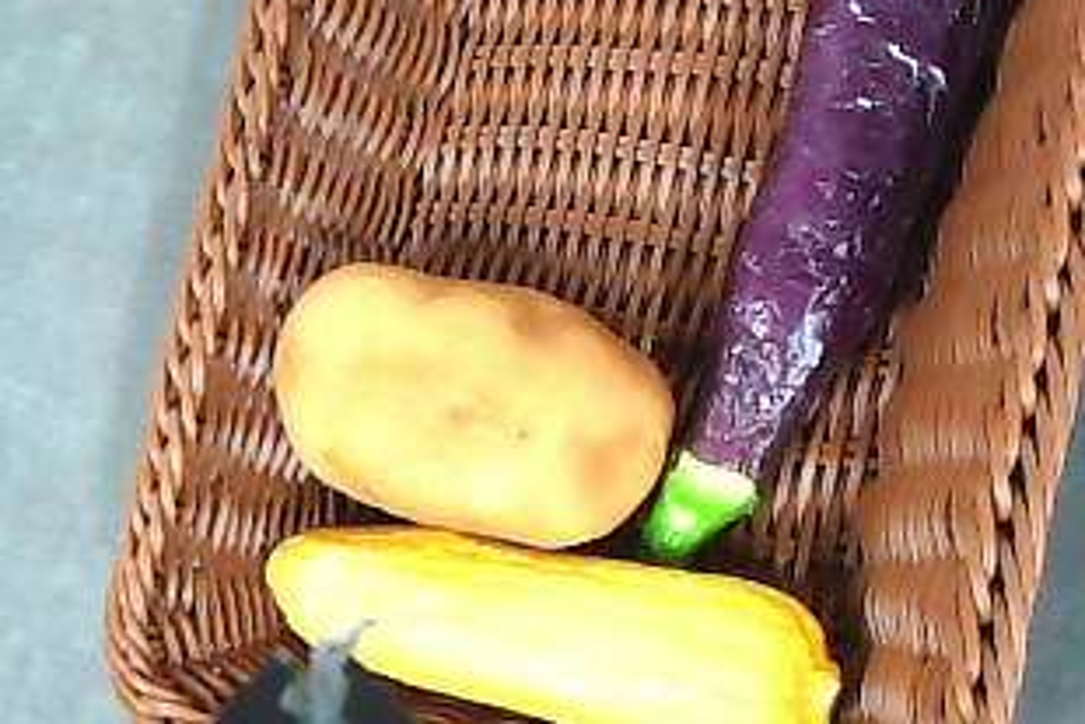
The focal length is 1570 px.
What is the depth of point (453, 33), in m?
0.41
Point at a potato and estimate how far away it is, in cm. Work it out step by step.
Location: (470, 403)
Opposite edges: (274, 366), (665, 445)
Size in the image = √((665 − 274)² + (445 − 366)²) = 399 px
Physical size ≈ 8.9 cm
Distance from the camera = focal length × physical size ÷ size in the image = 1570 × 8.9 ÷ 399 = 35.0 cm
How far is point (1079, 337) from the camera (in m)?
0.31
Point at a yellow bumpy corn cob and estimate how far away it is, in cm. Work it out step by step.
Location: (558, 641)
Opposite edges: (268, 576), (833, 697)
Size in the image = √((833 − 268)² + (697 − 576)²) = 578 px
Physical size ≈ 13.0 cm
Distance from the camera = focal length × physical size ÷ size in the image = 1570 × 13.0 ÷ 578 = 35.3 cm
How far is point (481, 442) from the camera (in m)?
0.34
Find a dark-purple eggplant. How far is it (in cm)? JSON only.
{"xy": [855, 190], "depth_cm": 34.0}
